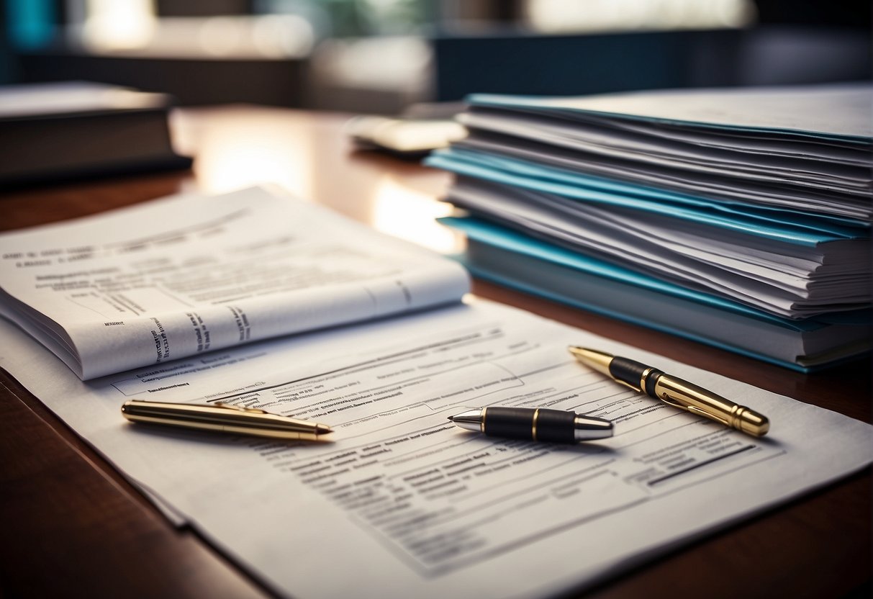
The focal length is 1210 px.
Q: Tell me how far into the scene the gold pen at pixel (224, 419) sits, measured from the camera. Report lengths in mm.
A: 732 millimetres
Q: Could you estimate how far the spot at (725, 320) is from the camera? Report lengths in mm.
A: 878 millimetres
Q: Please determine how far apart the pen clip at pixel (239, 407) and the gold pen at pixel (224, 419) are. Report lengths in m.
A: 0.028 metres
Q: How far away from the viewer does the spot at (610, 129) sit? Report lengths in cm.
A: 95.0 centimetres
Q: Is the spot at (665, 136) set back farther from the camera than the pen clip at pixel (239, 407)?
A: yes
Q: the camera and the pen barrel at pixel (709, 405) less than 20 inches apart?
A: no
